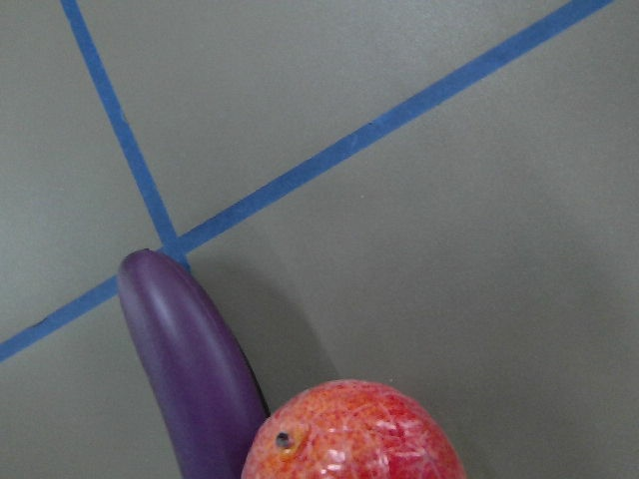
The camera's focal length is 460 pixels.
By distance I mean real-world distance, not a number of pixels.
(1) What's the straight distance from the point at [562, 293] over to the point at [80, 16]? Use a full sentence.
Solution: A string stretched from the point at [562, 293] to the point at [80, 16] would measure 31.0 cm.
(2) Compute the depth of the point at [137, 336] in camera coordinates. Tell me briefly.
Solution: The point at [137, 336] sits 20.9 cm from the camera.
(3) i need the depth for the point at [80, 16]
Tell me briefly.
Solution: The depth of the point at [80, 16] is 28.4 cm.
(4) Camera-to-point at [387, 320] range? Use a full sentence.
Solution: The point at [387, 320] lies at roughly 20.8 cm from the camera.
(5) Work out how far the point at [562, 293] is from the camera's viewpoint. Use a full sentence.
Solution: Looking through the camera, the point at [562, 293] is about 18.9 cm away.
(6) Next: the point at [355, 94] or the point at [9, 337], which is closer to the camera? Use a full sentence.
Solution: Out of the point at [355, 94] and the point at [9, 337], closest to the camera is the point at [355, 94].
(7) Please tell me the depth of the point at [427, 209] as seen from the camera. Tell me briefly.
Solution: The depth of the point at [427, 209] is 20.9 cm.
